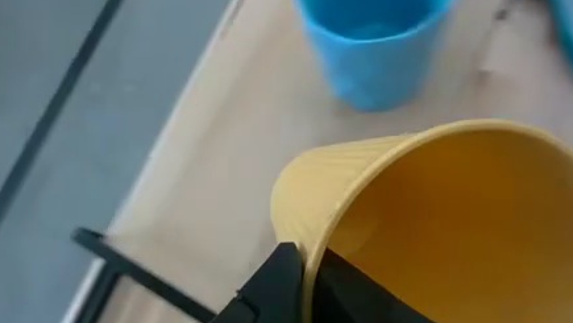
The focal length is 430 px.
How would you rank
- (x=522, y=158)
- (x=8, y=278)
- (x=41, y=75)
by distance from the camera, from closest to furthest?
(x=522, y=158) < (x=8, y=278) < (x=41, y=75)

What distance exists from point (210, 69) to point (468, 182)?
29.6 centimetres

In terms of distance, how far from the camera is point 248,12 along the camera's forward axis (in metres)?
0.404

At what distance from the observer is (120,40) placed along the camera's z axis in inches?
63.77

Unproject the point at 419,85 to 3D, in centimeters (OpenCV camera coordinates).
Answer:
(9.9, -5.7, 33.0)

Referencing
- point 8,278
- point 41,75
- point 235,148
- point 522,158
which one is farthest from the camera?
point 41,75

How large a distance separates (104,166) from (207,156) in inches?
46.81

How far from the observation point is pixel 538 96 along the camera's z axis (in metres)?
0.479

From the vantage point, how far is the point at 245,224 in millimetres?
330

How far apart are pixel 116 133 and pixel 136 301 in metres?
1.099

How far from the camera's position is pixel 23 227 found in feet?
4.521

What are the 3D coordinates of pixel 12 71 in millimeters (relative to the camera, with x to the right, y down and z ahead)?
(-1093, -357, 1655)

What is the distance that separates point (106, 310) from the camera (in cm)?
47.0

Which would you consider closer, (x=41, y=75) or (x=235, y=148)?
(x=235, y=148)

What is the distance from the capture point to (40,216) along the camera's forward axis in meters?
1.382

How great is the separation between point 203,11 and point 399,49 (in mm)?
1480

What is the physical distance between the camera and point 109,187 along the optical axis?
1.377m

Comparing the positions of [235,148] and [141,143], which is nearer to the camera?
[235,148]

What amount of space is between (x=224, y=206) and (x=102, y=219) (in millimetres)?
1149

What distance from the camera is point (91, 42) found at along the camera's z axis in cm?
164.5

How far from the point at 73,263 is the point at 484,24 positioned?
4.365 ft

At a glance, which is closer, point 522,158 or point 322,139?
point 522,158

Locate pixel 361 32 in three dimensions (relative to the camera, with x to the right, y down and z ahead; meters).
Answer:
(0.057, -0.099, 0.340)
